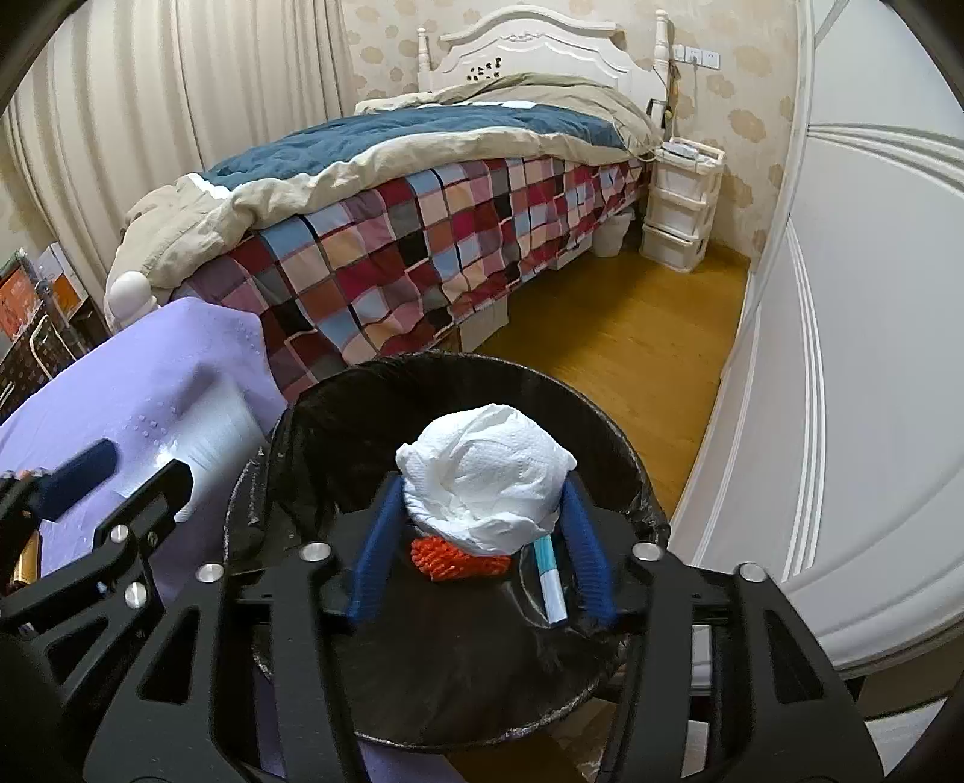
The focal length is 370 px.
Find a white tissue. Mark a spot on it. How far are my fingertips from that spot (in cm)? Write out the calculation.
Where the fingertips would meet: at (485, 491), depth ≈ 12.9 cm
White tissue: at (483, 474), depth ≈ 10.6 cm
Forward = object depth - fingertip depth = 10.6 - 12.9 = -2.3 cm
Right of the fingertips ≈ -0.1 cm
Down from the fingertips ≈ -1.2 cm
Total distance = √(forward² + right² + down²) = √((-2.3)² + (-0.1)² + (-1.2)²) = 2.6 cm
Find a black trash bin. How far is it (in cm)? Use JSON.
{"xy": [456, 664], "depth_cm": 19.7}
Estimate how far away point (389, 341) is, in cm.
66.2
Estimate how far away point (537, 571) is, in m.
0.283
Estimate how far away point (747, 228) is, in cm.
135.6
